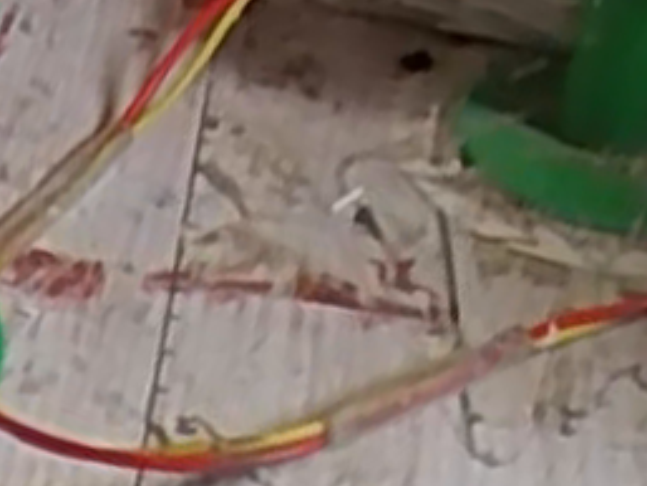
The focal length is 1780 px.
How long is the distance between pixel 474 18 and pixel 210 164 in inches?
3.24

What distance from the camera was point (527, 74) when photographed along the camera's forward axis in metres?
0.401

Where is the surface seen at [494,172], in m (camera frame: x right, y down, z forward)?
(0.036, -0.015, 0.370)

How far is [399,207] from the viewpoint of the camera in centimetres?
36.2

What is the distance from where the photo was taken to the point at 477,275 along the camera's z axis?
346 mm

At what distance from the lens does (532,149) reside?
1.226 ft

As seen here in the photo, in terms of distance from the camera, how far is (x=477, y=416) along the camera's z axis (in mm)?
312

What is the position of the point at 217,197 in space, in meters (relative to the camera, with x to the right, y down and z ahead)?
(-0.021, -0.009, 0.359)

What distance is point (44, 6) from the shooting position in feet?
1.369

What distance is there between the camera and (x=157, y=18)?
0.415 meters

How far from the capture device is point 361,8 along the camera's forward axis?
42.3 cm

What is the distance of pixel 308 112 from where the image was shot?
15.31 inches

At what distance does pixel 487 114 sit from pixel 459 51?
3.0 cm

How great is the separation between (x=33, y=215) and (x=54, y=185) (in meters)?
0.011

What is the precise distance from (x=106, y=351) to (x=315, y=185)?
0.224 feet

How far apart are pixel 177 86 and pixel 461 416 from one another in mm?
113

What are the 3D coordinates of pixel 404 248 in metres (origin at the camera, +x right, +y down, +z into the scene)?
(0.016, 0.001, 0.351)

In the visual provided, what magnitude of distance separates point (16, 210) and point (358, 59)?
0.100m
